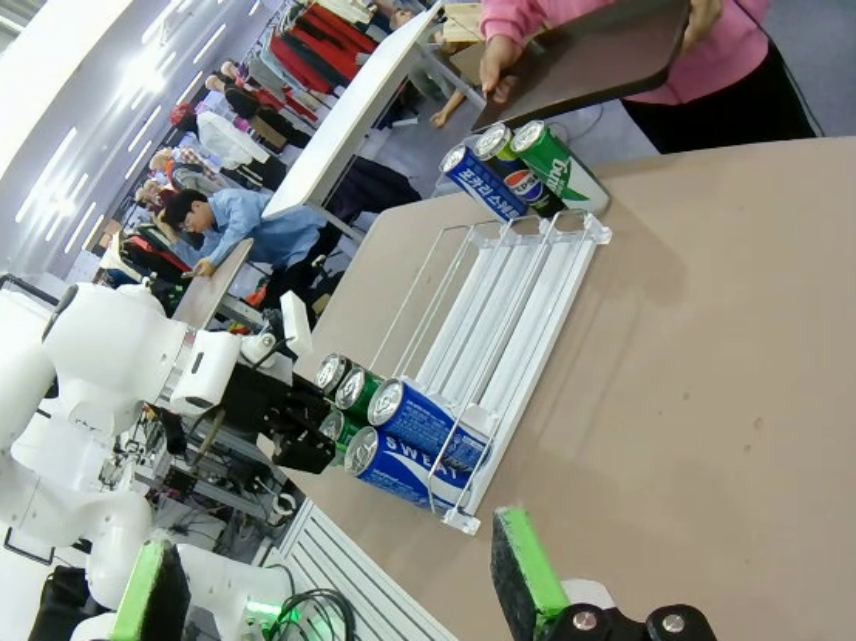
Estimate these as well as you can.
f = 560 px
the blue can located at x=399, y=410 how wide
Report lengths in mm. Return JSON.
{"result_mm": 46}
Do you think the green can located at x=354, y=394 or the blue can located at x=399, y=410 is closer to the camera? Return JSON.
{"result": "blue can"}
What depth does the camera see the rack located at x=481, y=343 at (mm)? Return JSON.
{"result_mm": 703}
